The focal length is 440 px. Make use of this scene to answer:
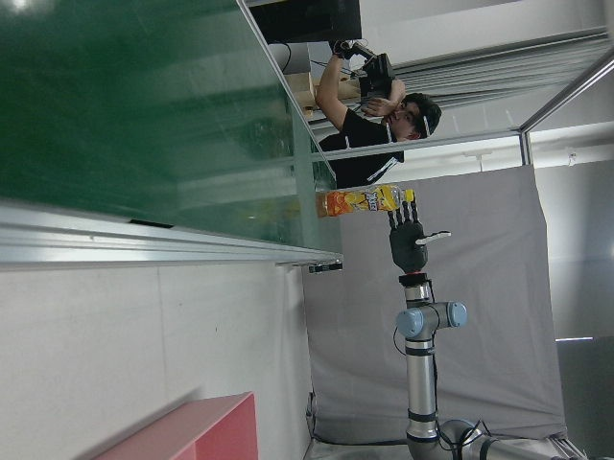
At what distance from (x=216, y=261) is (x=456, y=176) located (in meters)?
1.537

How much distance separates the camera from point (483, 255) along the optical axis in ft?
5.529

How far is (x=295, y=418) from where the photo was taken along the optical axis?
141.6 centimetres

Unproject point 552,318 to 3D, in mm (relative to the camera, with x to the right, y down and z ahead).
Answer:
(896, 328, 1626)

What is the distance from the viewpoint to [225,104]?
0.375 metres

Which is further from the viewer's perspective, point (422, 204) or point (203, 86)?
point (422, 204)

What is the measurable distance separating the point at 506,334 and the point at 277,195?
4.638 feet

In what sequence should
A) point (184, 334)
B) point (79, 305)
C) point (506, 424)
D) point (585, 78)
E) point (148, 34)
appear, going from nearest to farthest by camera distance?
point (148, 34) → point (79, 305) → point (184, 334) → point (585, 78) → point (506, 424)

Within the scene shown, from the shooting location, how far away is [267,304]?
3.992 ft

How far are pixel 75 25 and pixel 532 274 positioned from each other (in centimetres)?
175.9

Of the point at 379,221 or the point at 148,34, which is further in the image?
the point at 379,221

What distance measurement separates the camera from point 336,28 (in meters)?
1.350

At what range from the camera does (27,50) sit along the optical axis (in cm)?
15.5

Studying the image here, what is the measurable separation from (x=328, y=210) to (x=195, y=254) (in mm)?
905

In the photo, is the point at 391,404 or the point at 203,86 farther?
the point at 391,404

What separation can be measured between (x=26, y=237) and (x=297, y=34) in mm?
1351

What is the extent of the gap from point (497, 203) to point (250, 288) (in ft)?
3.520

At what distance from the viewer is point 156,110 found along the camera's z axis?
0.805 feet

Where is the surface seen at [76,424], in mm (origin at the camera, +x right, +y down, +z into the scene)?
(-236, 198, 448)

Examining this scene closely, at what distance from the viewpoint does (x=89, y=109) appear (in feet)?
0.609

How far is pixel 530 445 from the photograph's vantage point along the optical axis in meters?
1.566

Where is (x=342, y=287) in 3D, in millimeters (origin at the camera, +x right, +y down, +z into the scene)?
(137, 232, 1756)

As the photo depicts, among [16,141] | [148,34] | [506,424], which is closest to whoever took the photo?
[16,141]
